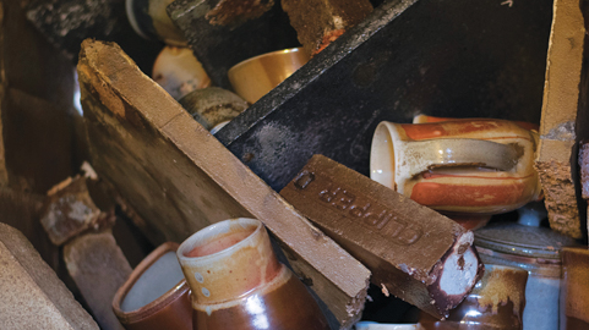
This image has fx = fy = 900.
**Tell me the actual length of the wooden-looking plank-shaped brick at [196, 175]. Use cm. Tell me briefly.**
Somewhere around 32.2 cm.

**Looking at this photo, is the fire brick at [567, 103] or the small ceramic bowl at [265, 72] farther from where the picture was taken? Tell me briefly.**
Probably the small ceramic bowl.

**distance from camera to the wooden-looking plank-shaped brick at [196, 175]? Use cm. Tell me briefly.**
Depth: 78.8 cm.

